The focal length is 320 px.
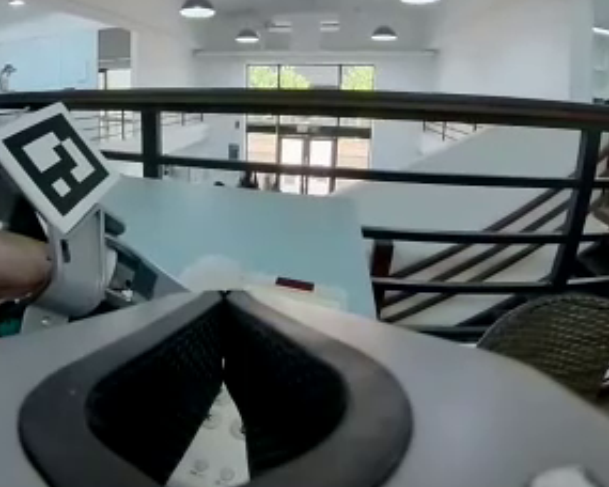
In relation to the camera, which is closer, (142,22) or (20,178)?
(20,178)

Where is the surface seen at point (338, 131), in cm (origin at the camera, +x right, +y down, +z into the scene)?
(81.9, -240.9, 690.8)

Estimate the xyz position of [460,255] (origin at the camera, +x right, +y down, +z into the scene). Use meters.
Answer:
(1.193, 0.130, 2.541)

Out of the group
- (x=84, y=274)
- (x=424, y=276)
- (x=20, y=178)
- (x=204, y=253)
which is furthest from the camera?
(x=424, y=276)

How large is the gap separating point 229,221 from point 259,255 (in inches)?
6.17

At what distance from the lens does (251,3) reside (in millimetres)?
4942

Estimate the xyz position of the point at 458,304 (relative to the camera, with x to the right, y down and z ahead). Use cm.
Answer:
(122.0, 51.8, 266.6)

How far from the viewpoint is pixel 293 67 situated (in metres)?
5.680

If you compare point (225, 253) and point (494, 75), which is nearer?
point (225, 253)

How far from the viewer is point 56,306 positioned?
0.148 m

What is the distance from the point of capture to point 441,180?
0.942 meters

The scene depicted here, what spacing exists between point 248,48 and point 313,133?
93.93 inches

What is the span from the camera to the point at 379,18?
16.980 ft

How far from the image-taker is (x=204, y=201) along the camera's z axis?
0.756 m

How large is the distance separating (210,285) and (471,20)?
5.853 meters

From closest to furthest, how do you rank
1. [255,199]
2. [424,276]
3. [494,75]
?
[255,199] < [424,276] < [494,75]

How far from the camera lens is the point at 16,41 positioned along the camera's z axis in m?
3.923

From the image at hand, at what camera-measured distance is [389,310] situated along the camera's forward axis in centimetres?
268.7

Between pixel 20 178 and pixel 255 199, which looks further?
pixel 255 199

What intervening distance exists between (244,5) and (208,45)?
112.6cm

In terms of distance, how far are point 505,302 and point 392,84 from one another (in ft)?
16.238

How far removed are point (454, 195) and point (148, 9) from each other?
5671 mm

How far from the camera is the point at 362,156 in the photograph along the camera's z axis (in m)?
6.920
